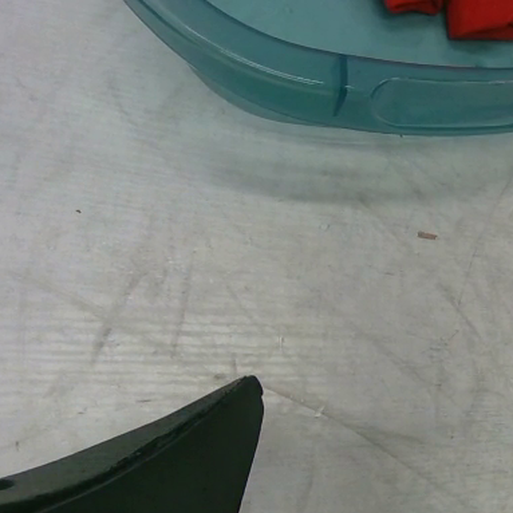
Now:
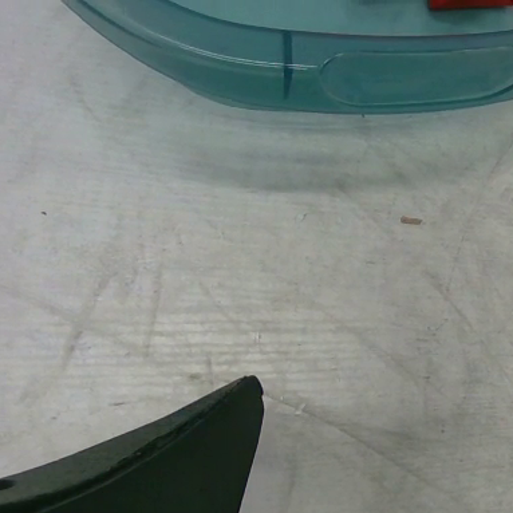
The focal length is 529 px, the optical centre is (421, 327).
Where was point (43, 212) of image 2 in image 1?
[78, 210]
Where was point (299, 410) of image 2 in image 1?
[318, 412]
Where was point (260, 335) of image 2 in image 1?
[283, 339]
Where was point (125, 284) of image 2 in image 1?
[154, 284]
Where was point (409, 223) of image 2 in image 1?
[425, 237]
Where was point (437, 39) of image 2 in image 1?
[475, 71]
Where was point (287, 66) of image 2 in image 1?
[342, 87]
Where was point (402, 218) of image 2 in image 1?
[419, 233]
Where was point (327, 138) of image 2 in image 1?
[351, 153]
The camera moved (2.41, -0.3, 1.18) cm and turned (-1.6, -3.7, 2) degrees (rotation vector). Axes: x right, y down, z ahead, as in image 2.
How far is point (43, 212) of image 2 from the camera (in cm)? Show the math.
In image 1: (78, 210)
Lens distortion: too large to triangulate
Estimated depth ≈ 21.3 cm
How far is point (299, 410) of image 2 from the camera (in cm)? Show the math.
In image 1: (318, 412)
Lens distortion: small
Corrected for the turn = (318, 412) rotated by (1.6, 3.7, -2) degrees = (356, 399)
Parallax in x = 356 − 299 = 57 px
Pixels from centre = 356 − 421 = -65 px
Depth = (focal length × move right − pixels from centre × move ahead) ÷ parallax = (529 × 2.41 − (-65) × 1.18) ÷ 57 = (1274.89 − (-76.7)) ÷ 57 = 1351.59 ÷ 57 = 23.7 cm
